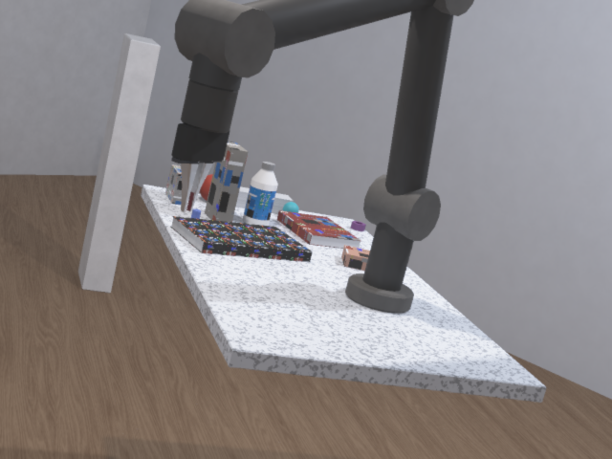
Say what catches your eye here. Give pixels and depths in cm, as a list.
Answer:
- box (174, 185): 240.3 cm

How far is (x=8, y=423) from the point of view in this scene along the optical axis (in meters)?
3.043

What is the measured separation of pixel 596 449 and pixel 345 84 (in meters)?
2.319

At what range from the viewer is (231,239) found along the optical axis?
2120mm

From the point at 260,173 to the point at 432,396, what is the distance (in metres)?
1.960

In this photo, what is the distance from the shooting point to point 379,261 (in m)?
1.970

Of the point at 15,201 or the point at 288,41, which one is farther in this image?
the point at 15,201

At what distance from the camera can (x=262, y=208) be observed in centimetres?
237.6

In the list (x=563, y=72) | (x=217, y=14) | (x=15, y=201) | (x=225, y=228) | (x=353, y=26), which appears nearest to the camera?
(x=217, y=14)

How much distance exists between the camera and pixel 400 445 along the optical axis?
11.648 ft

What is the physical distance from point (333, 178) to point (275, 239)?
10.774ft

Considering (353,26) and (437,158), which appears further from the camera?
(437,158)

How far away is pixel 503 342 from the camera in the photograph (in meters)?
4.879

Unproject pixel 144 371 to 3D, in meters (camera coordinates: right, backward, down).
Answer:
(-0.557, -3.647, 0.491)

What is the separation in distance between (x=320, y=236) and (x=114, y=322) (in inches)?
74.54

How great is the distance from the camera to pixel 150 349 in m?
3.858

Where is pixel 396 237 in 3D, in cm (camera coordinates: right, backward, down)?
(16.7, -195.3, 1.5)

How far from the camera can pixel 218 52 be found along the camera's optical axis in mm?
1453
